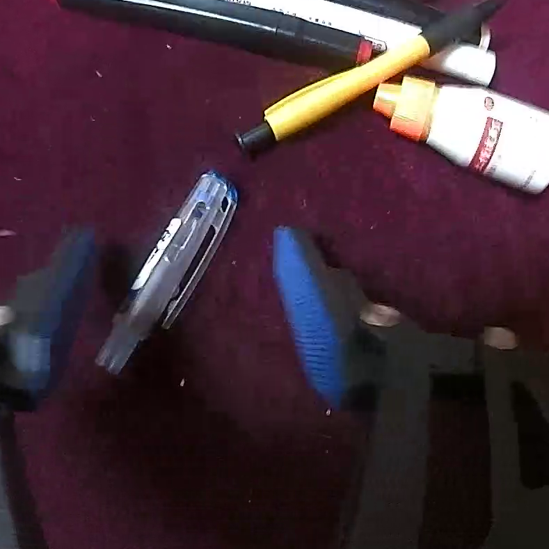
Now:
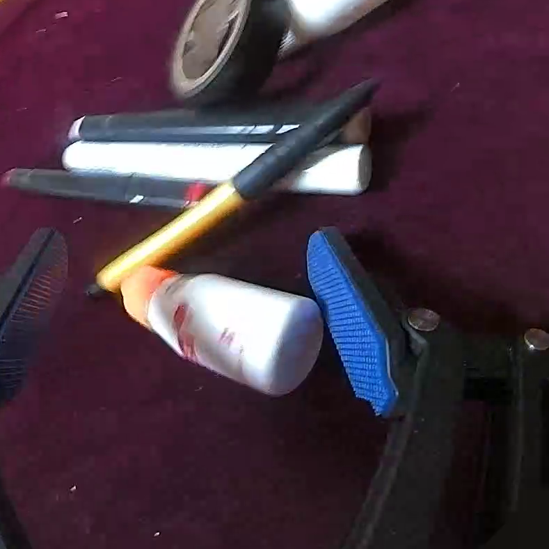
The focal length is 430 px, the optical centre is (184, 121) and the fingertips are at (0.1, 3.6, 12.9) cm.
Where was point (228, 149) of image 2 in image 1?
[388, 21]
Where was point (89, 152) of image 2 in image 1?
out of view
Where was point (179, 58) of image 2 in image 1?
out of view
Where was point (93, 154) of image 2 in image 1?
out of view
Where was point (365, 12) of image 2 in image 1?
out of view
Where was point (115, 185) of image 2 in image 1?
[254, 18]
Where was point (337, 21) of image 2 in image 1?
out of view
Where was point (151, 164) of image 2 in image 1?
[301, 10]
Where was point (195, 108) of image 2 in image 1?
out of view
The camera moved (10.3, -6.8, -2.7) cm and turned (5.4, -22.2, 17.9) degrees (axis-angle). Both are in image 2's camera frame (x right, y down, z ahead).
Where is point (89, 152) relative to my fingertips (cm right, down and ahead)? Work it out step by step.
Match in image 1: out of view, so can't triangulate
Estimated depth: about 19.1 cm
Right of the camera = (x - centre x) * depth / focal length = (89 - 184) * 19.1 / 430 = -4.2 cm
Down from the camera = (y - centre y) * depth / focal length = (152 - 121) * 19.1 / 430 = 1.4 cm
From the fingertips = (right, down, depth) - fingertips = (-4.2, 1.4, 19.1) - (0.1, 3.6, 12.9) = (-4.3, -2.2, 6.2) cm
Between the fingers? no
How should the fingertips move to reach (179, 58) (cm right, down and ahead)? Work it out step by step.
Match in image 1: out of view, so can't triangulate
Estimated depth: about 18.2 cm
Right of the camera = (x - centre x) * depth / focal length = (179 - 184) * 18.2 / 430 = -0.2 cm
Down from the camera = (y - centre y) * depth / focal length = (58 - 121) * 18.2 / 430 = -2.7 cm
From the fingertips = (right, down, depth) - fingertips = (-0.2, -2.7, 18.2) - (0.1, 3.6, 12.9) = (-0.3, -6.3, 5.3) cm
Between the fingers? no
